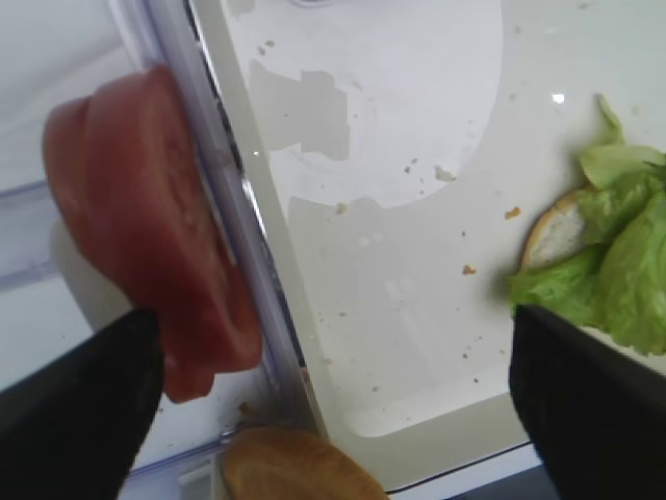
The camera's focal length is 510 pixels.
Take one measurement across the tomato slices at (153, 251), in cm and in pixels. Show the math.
True size ≈ 9.0 cm
Endpoints: (97, 90), (204, 395)
Apparent size = √((204 − 97)² + (395 − 90)²) = 323 px
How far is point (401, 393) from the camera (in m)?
0.248
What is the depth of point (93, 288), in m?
0.134
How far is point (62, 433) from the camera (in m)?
0.077
